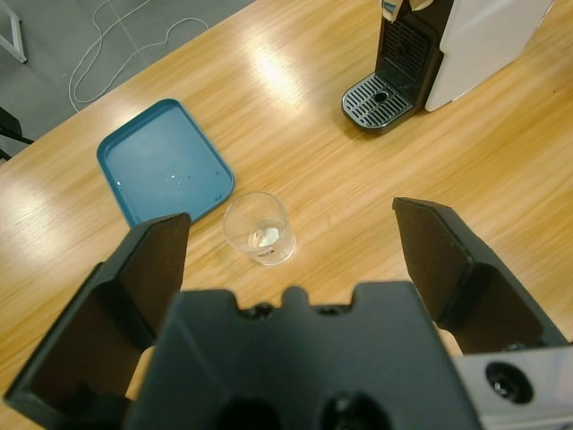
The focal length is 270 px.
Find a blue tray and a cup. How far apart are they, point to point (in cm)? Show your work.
Blue tray: at (162, 167), depth ≈ 42.8 cm
Cup: at (257, 227), depth ≈ 36.7 cm
Difference in the image plane ≈ 18.8 cm
Depth difference = 42.8 - 36.7 = 6.1 cm
Straight-line distance = √(difference in the image plane² + depth difference²) = √(18.8² + 6.1²) = 19.8 cm
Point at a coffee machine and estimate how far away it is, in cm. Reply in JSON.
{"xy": [440, 47], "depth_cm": 27.8}
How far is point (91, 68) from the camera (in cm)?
172.6
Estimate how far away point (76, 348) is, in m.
0.062
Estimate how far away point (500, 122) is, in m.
0.361
